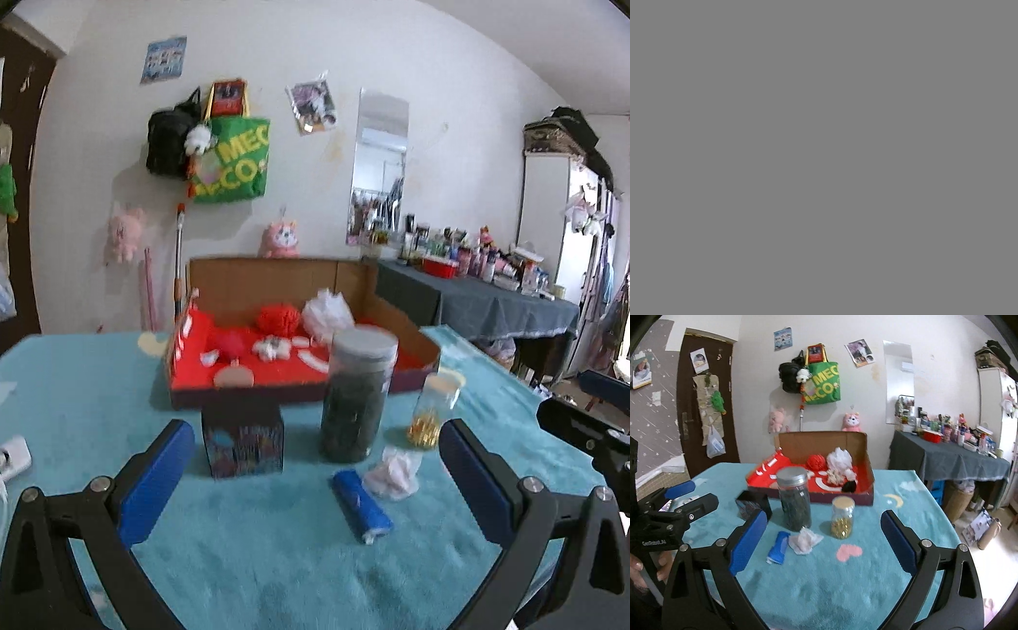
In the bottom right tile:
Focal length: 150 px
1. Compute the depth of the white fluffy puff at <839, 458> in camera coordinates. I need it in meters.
Around 0.527 meters.
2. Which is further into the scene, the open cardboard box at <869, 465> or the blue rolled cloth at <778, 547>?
The open cardboard box.
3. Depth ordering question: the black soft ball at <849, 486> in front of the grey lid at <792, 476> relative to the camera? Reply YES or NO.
NO.
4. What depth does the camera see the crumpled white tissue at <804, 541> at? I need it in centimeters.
Around 24.9 centimeters.
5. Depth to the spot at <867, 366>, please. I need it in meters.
Around 1.119 meters.
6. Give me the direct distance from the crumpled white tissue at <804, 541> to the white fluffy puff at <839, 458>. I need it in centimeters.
Around 33.8 centimeters.
